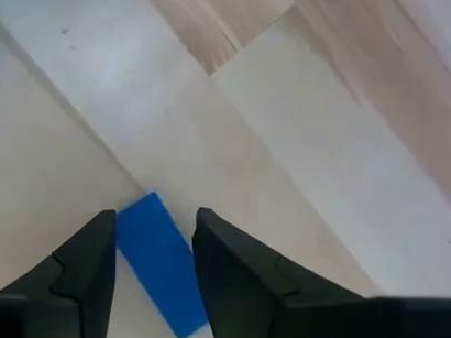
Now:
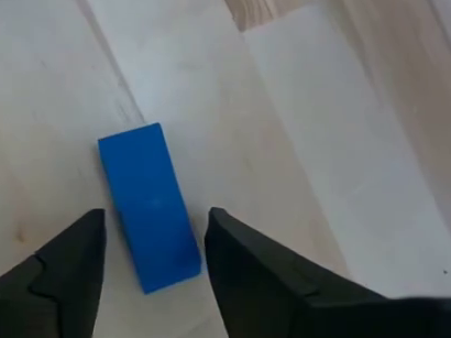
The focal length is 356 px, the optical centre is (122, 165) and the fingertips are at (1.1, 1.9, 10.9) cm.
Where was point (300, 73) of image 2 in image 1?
[273, 94]
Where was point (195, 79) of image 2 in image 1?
[177, 134]
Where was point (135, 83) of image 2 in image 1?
[123, 153]
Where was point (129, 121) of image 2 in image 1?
[127, 190]
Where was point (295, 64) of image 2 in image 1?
[267, 88]
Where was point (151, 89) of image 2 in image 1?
[139, 156]
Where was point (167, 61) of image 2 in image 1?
[148, 124]
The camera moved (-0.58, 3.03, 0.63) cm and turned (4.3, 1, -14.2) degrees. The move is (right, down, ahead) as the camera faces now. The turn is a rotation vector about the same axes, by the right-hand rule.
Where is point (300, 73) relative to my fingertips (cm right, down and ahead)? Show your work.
Match in image 1: (273, 94)
Lens distortion: small
Without the rotation = (273, 94) rotated by (-4.3, -1, 14.2) degrees = (274, 159)
Disparity in y = 159 - 73 = 86 px
Pixels from centre = 159 - 165 = -6 px
Depth = (focal length * move down - pixels from centre * move ahead) / disparity = (356 * 3.03 - (-6) * 0.63) / 86 = (1078.68 - (-3.78)) / 86 = 1082.46 / 86 = 12.6 cm
Right of the camera = (x - centre x) * depth / focal length = (300 - 122) * 12.6 / 356 = 6.3 cm
Down from the camera = (y - centre y) * depth / focal length = (73 - 165) * 12.6 / 356 = -3.3 cm
Offset = (right, down, depth) - fingertips = (6.3, -3.3, 12.6) - (1.1, 1.9, 10.9) = (5.2, -5.2, 1.7) cm
Between the fingers? no
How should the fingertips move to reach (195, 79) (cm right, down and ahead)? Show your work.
Match in image 1: (177, 134)
Lens distortion: small
Without the rotation = (177, 134) rotated by (-4.3, -1, 14.2) degrees = (173, 174)
Disparity in y = 174 - 79 = 95 px
Pixels from centre = 174 - 165 = 9 px
Depth = (focal length * move down - pixels from centre * move ahead) / disparity = (356 * 3.03 - 9 * 0.63) / 95 = (1078.68 - 5.67) / 95 = 1073.01 / 95 = 11.3 cm
Right of the camera = (x - centre x) * depth / focal length = (195 - 122) * 11.3 / 356 = 2.3 cm
Down from the camera = (y - centre y) * depth / focal length = (79 - 165) * 11.3 / 356 = -2.7 cm
Offset = (right, down, depth) - fingertips = (2.3, -2.7, 11.3) - (1.1, 1.9, 10.9) = (1.2, -4.6, 0.4) cm
Between the fingers? no
